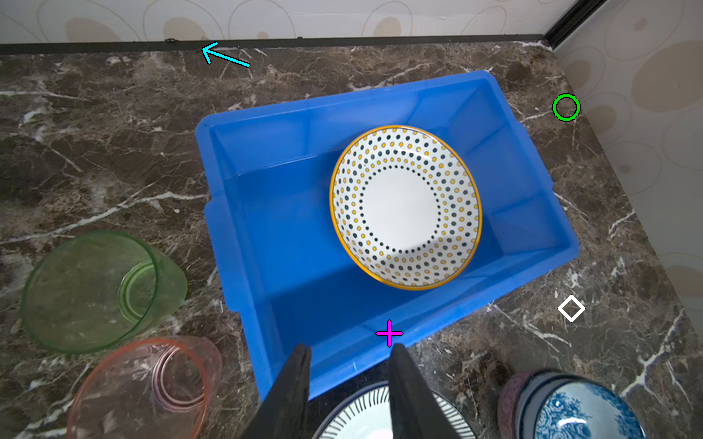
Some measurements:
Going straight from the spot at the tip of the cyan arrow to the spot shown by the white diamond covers 0.654 m.
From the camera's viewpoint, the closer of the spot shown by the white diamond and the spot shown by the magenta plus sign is the spot shown by the magenta plus sign.
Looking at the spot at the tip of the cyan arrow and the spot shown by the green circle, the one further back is the spot shown by the green circle.
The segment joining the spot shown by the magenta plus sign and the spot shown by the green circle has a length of 0.572 m.
